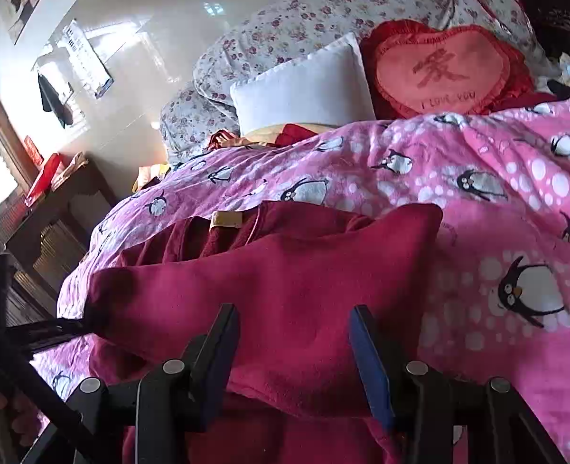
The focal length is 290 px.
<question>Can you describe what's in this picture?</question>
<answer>A gripper's dark fingers are in front of a crumpled dark red garment on a bed with pink patterned bedding and cushions at the back.</answer>
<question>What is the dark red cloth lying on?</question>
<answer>It is lying on a pink patterned bedspread.</answer>
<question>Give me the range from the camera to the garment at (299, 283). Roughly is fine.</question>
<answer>Roughly 183 mm.</answer>
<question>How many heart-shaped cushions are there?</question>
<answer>Just one</answer>
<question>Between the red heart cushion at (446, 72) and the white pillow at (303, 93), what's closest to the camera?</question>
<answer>The red heart cushion, it seems.</answer>
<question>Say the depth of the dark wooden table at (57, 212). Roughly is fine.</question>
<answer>Looks like 1400 mm.</answer>
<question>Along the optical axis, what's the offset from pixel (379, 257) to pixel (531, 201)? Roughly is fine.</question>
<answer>Depth difference is 37 mm.</answer>
